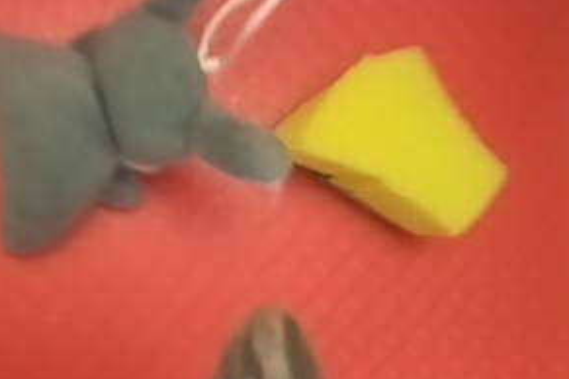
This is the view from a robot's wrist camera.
[request] If you scanned the image starting at its right edge, which would you reach last, the yellow sponge or the grey plush toy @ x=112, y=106?
A) the grey plush toy
B) the yellow sponge
[reply] A
[request] In a pixel editor, which arrow, left or right, would you hold to drag a marker placed on the grey plush toy over to the yellow sponge?
A) left
B) right
[reply] B
